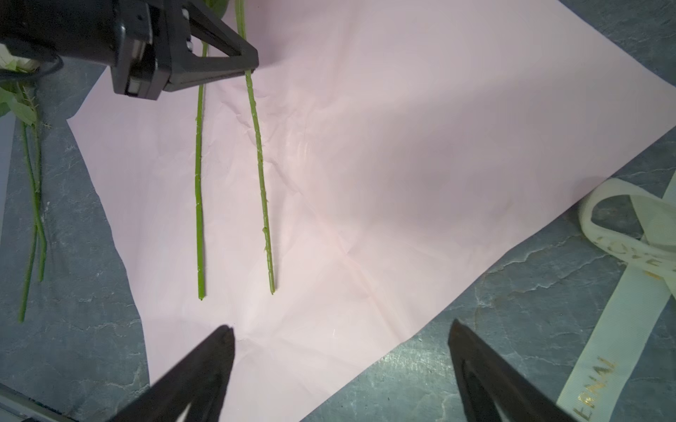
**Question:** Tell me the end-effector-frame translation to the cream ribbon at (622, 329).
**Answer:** right: 18.9 centimetres, then down: 5.4 centimetres, then forward: 4.2 centimetres

